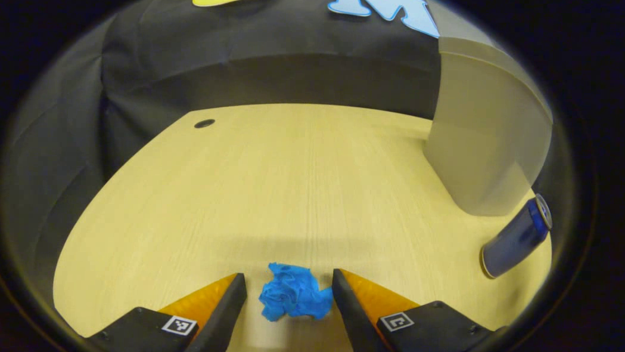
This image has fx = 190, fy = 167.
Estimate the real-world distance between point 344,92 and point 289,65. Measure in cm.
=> The distance is about 17.2 centimeters.
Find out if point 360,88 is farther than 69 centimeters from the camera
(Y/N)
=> N
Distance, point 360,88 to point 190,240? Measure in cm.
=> approx 54.7 centimeters
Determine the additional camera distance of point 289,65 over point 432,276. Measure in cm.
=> Around 28.7 centimeters, I think.
